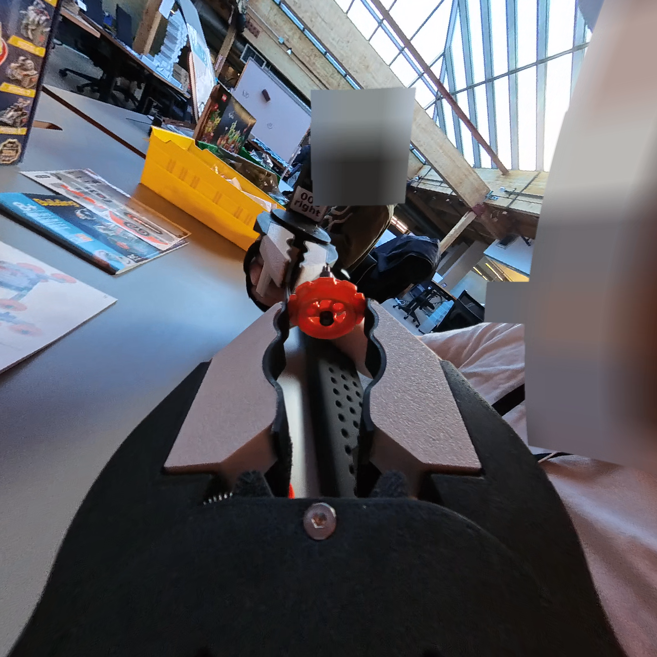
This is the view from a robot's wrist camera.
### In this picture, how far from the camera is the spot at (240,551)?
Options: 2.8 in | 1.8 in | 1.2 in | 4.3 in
1.8 in

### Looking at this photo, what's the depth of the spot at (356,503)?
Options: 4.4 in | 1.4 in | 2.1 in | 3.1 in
2.1 in

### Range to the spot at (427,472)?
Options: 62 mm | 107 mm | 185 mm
62 mm

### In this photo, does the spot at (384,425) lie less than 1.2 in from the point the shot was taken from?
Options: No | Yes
No

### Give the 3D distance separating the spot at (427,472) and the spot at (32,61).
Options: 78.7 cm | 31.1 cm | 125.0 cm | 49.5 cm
49.5 cm

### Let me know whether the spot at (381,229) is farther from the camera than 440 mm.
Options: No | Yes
Yes

